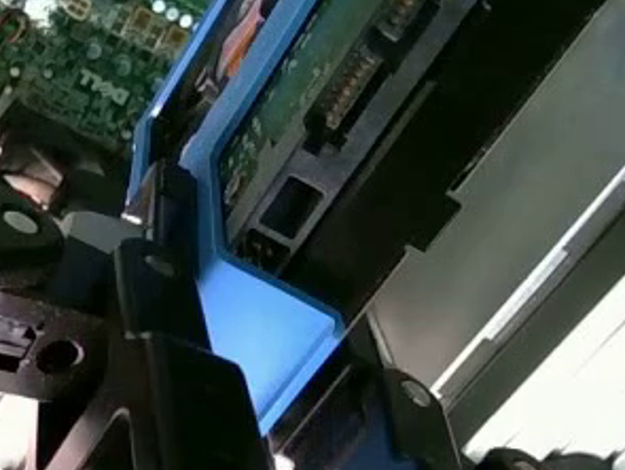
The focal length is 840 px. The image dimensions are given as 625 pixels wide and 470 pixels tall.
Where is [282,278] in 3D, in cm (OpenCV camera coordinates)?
(-0.5, 0.7, 13.8)

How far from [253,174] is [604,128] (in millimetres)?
244

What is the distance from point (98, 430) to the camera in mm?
96

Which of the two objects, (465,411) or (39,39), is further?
(39,39)

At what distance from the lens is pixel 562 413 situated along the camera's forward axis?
0.587 meters

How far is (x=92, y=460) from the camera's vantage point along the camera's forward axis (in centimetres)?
9.5

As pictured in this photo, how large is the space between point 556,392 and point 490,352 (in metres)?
0.262

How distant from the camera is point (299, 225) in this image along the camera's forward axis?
0.136 meters

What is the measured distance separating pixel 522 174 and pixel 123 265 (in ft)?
1.024

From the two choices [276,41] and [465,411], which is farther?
[465,411]

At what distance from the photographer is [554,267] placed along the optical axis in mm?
329

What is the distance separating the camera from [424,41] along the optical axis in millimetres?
124

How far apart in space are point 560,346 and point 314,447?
0.230 m

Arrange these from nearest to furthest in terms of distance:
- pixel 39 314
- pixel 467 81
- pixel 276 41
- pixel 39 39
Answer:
pixel 39 314, pixel 467 81, pixel 276 41, pixel 39 39

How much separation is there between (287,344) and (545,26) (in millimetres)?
59

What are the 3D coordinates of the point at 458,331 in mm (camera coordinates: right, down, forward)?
(59, 40, 358)

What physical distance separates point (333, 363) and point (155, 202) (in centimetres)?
4.1

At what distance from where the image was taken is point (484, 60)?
0.124 meters

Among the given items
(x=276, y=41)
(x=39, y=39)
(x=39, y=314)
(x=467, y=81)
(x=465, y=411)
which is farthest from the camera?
(x=39, y=39)

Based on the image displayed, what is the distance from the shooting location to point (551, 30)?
4.80 inches

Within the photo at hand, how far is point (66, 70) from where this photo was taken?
413 mm

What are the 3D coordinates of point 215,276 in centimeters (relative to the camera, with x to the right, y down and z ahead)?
(-1.5, 0.6, 13.0)

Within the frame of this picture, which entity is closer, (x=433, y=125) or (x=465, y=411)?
(x=433, y=125)
